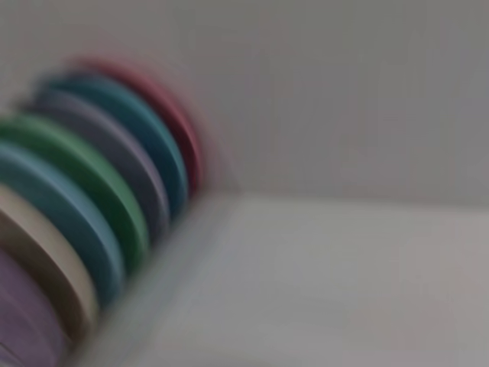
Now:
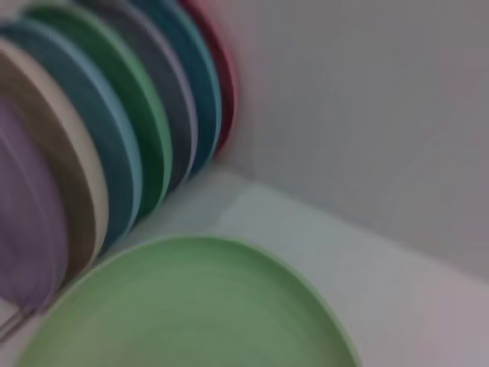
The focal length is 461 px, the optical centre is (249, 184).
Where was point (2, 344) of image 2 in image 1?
out of view
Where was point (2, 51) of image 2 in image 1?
out of view
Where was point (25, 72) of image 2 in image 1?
out of view
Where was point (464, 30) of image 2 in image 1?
out of view
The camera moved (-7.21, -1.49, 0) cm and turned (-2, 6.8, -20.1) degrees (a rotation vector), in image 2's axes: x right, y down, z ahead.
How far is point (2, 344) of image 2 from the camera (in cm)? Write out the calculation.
Same point in image 1: out of view, so can't triangulate
Depth: about 34.9 cm
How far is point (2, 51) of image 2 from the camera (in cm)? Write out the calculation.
Same point in image 1: out of view, so can't triangulate
Depth: about 28.5 cm
